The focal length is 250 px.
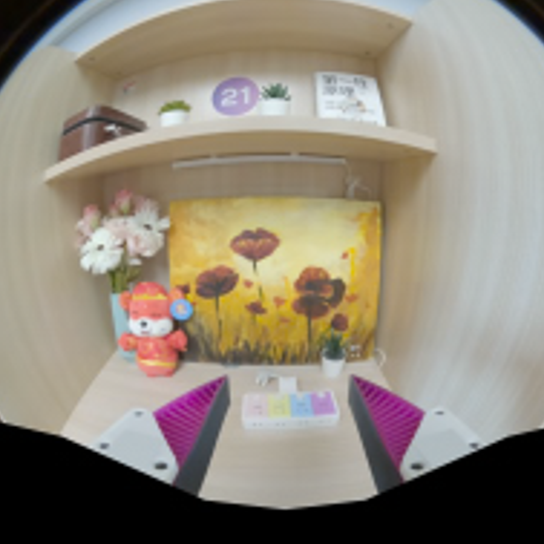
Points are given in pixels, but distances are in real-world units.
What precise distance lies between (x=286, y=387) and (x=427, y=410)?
0.288m

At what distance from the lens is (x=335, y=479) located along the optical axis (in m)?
0.293

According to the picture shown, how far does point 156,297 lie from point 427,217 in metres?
0.572

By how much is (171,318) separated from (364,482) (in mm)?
526

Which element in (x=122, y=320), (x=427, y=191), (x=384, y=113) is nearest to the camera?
(x=427, y=191)

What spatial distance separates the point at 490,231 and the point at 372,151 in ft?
0.904

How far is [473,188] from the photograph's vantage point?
23.9 cm

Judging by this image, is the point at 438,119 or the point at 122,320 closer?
the point at 438,119

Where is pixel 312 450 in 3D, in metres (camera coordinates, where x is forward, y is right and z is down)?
(0.358, 0.067, 0.314)

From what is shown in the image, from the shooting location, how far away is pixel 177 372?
569mm

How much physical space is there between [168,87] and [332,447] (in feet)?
2.955

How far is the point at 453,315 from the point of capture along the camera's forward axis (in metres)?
0.298

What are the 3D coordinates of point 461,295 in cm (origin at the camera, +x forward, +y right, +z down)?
(28.1, 26.8, 3.0)

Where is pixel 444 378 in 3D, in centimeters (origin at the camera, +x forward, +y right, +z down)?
(29.9, 26.9, 16.6)

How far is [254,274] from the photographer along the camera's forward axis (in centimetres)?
56.5

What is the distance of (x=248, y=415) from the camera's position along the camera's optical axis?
1.339 ft

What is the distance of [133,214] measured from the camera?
0.520m

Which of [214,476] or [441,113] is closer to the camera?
[441,113]

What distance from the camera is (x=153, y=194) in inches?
22.80

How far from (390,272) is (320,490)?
47.1cm

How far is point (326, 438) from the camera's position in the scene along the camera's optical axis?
0.380 meters

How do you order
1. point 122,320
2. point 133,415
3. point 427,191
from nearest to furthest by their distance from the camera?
1. point 133,415
2. point 427,191
3. point 122,320

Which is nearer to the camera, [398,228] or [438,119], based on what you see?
[438,119]
